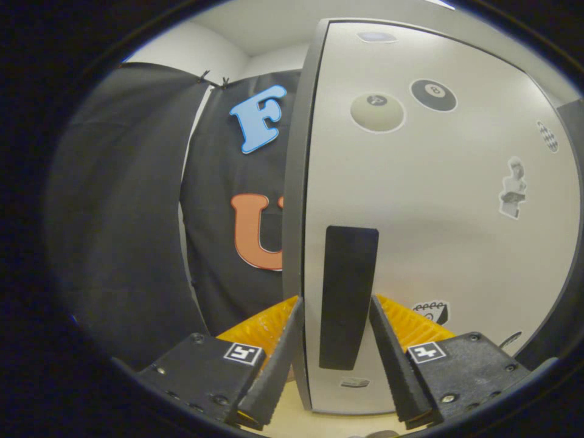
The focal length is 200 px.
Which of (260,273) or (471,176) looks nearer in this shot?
(471,176)

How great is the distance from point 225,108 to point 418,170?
105.7 cm

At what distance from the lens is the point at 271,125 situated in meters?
0.780

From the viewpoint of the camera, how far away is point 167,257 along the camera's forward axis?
74.1 centimetres

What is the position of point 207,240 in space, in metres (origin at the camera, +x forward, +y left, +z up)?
(0.777, 0.355, -0.097)

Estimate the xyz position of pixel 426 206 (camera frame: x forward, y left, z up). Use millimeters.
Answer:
(113, -90, 11)

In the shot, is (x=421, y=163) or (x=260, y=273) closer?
(x=421, y=163)

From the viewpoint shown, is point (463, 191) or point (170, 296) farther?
point (170, 296)

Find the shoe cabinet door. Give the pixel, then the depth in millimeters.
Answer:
(441, 201), 109 millimeters

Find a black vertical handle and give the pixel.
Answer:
[348, 292]

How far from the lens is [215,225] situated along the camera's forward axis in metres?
0.774

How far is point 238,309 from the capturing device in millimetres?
731

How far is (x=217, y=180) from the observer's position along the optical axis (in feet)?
2.638

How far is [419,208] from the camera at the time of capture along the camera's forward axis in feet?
0.375

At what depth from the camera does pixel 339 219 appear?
131mm

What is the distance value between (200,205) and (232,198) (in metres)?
0.165

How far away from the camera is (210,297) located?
0.788 m

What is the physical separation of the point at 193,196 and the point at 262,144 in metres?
0.394

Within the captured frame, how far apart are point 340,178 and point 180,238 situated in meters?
0.875
